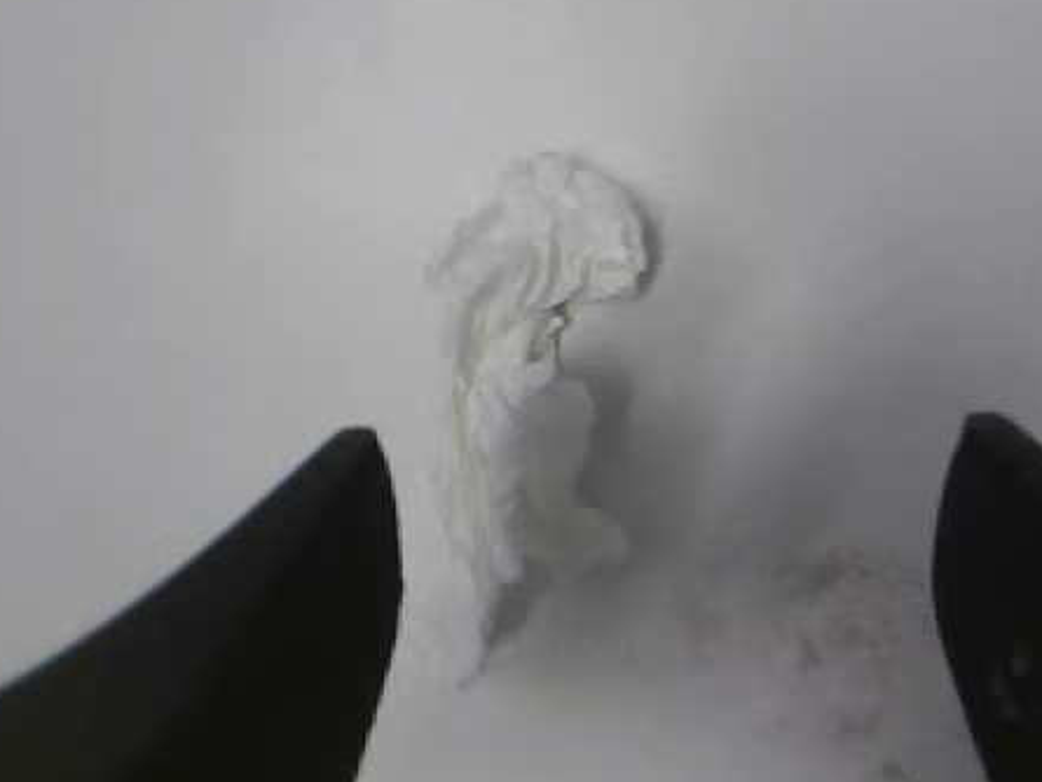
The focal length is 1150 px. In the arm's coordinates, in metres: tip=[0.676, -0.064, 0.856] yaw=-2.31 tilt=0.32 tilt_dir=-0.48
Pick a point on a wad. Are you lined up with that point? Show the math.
Wad: at (525, 366)
Going straight down, the gripper lands at: (700, 372)
Offset right in the image ≈ -0.031 m
Offset up in the image ≈ 0.001 m
Image right, in the arm's axes = (cos(yaw), sin(yaw)) = (cos(-2.31), sin(-2.31)) = (-0.674, -0.739)
Image up, in the arm's axes = (-sin(yaw), cos(yaw)) = (0.739, -0.674)
Move = offset right × image right + offset up × image up = -0.031 × (-0.674, -0.739) + 0.001 × (0.739, -0.674) = (0.022, 0.022) m
Goal = tip + move = (0.676, -0.064) + (0.022, 0.022) = (0.698, -0.042) m
Distance to move = √(0.022² + 0.022²) = 0.031 m
Lined up (within 0.02 m)? 0.031 ≥ 0.02, so no
